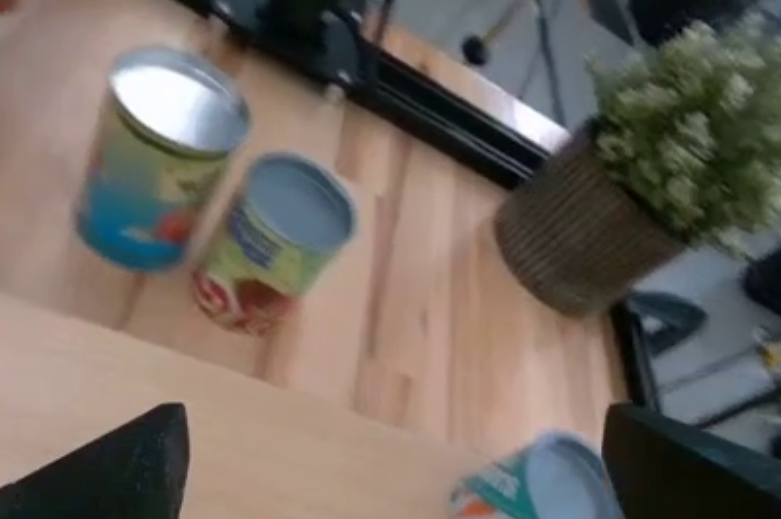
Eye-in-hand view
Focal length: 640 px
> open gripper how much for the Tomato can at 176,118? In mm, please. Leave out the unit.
60
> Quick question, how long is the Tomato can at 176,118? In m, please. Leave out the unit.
0.113
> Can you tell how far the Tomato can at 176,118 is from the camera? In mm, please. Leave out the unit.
290
